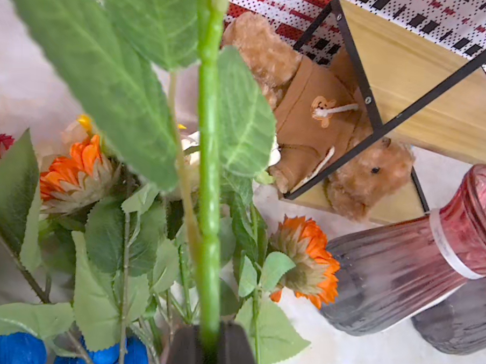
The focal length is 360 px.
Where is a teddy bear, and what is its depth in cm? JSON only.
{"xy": [311, 93], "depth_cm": 46.6}
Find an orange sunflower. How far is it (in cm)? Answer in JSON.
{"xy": [300, 239], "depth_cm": 37.5}
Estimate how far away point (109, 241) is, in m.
0.299
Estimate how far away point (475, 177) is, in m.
0.302
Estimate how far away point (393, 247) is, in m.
0.361
